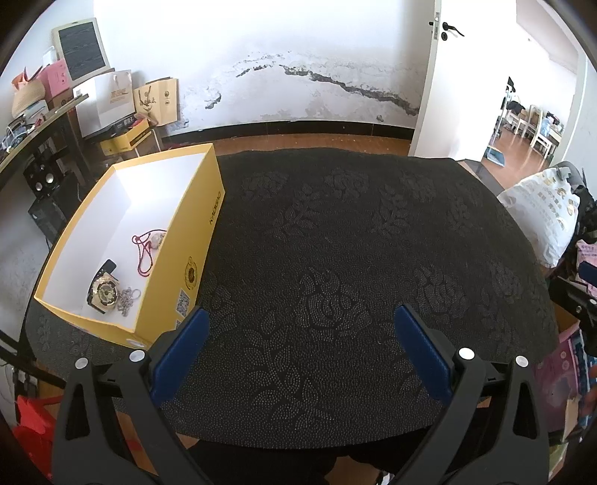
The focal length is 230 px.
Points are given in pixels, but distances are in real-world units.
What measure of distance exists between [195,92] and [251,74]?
421 mm

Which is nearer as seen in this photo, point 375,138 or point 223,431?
point 223,431

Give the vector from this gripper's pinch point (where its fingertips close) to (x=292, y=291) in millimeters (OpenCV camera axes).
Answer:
(-9, 30, 157)

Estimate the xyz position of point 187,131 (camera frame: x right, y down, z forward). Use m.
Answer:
(-0.863, -0.853, 1.472)

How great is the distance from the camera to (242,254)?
32.4 cm

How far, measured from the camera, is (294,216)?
0.38 m

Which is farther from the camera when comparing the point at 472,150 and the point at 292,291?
the point at 472,150

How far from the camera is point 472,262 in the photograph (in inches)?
12.18

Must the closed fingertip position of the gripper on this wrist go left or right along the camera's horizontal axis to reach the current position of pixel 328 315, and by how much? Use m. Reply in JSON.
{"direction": "right", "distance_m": 0.036}

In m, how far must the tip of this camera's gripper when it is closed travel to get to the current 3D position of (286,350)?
0.14

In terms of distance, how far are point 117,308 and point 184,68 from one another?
1.62 meters

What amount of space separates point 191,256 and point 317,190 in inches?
10.05

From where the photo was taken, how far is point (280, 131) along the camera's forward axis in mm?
1553

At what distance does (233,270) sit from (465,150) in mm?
1898

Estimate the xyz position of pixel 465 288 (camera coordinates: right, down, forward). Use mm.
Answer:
(255, 73, 279)

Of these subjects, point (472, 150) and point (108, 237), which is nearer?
point (108, 237)

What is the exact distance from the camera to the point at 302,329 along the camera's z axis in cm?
25.6

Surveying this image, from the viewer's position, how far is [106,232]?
1.075ft

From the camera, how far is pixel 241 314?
0.27 m

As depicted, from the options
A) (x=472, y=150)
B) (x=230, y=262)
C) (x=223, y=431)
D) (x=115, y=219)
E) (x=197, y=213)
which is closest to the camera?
(x=223, y=431)

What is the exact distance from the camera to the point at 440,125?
1.05 meters

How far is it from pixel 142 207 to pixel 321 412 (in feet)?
1.57

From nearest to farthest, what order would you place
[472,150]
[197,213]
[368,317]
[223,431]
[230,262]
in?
[223,431] < [368,317] < [197,213] < [230,262] < [472,150]

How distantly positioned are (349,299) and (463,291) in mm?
186

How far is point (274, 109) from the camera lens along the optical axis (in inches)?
55.94

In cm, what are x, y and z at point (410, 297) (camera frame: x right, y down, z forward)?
(15.1, 7.6, 27.7)

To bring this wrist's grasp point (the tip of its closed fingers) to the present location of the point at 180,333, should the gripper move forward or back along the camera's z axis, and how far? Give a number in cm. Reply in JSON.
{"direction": "back", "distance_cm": 4.8}
